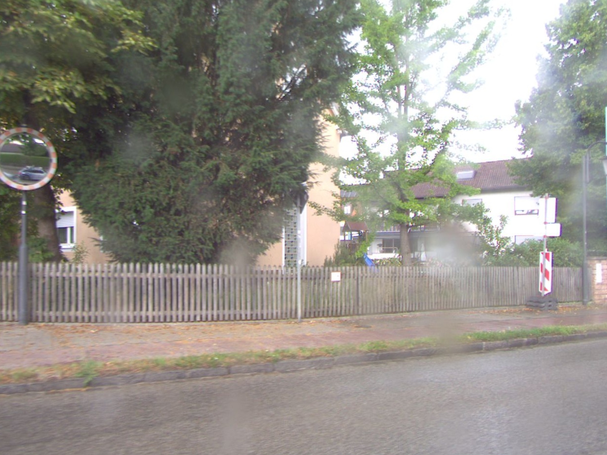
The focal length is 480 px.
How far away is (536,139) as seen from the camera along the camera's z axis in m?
21.0

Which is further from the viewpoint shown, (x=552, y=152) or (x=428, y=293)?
(x=552, y=152)

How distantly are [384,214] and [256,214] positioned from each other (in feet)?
12.8

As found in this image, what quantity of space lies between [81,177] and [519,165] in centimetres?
2012

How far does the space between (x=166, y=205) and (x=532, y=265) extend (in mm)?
10493

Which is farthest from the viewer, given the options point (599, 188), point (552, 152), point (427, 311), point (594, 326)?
point (552, 152)

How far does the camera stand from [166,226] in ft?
27.2

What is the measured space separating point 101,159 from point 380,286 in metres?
6.24

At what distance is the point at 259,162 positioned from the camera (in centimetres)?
838

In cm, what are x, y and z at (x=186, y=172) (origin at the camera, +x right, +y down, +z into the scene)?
(-202, -91, 818)

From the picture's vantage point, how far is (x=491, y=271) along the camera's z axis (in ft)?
43.2

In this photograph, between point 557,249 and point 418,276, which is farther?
point 557,249

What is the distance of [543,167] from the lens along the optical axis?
885 inches

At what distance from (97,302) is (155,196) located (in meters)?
2.93

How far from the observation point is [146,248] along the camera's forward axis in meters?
8.31

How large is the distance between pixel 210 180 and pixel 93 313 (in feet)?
9.80

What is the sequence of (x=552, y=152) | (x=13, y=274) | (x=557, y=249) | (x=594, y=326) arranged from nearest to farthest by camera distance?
(x=13, y=274) < (x=594, y=326) < (x=557, y=249) < (x=552, y=152)

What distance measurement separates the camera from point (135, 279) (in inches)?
352

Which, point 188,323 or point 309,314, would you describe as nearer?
point 188,323

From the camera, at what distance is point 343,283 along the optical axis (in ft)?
33.0

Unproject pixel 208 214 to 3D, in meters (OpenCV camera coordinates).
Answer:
(-1.72, -0.22, 8.60)

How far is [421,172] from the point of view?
1295 centimetres

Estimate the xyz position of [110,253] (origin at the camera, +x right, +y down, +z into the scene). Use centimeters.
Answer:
(-384, 50, 918)
